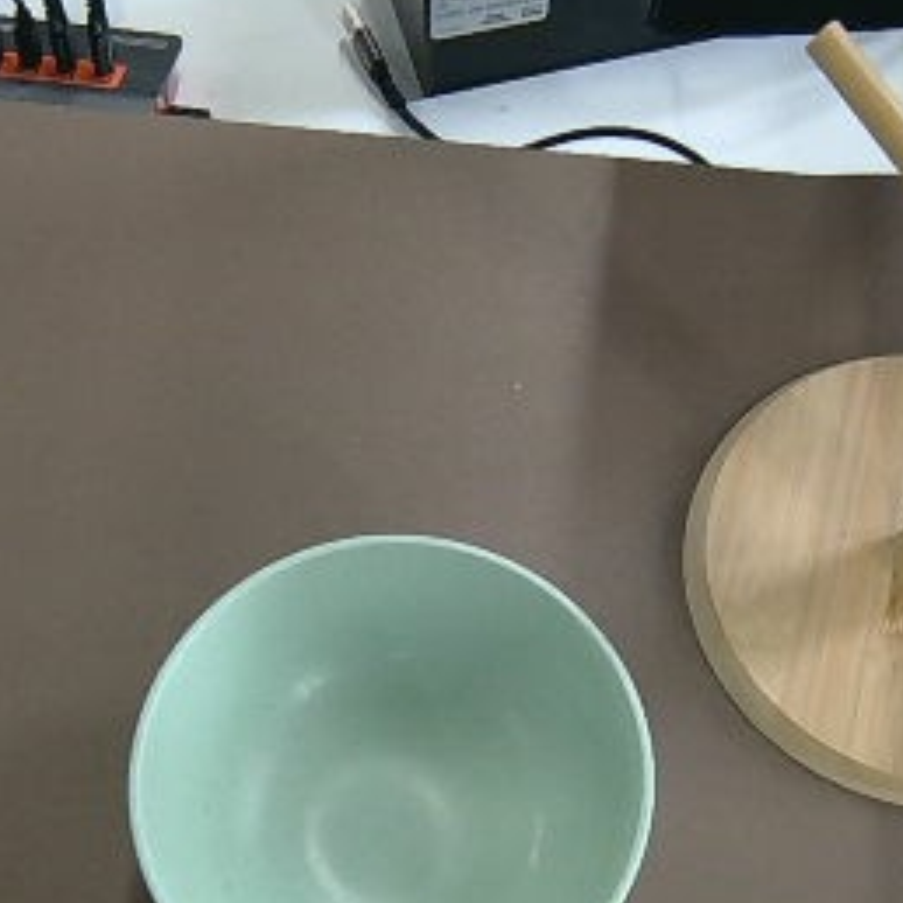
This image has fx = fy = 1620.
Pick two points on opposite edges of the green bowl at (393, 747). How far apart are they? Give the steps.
Actual span ≈ 13.3 cm
Edges: (131, 787), (652, 787)
Span in the image = 652 - 131 = 521 px
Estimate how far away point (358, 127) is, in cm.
68.6
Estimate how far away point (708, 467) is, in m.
0.515
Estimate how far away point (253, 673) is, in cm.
44.3
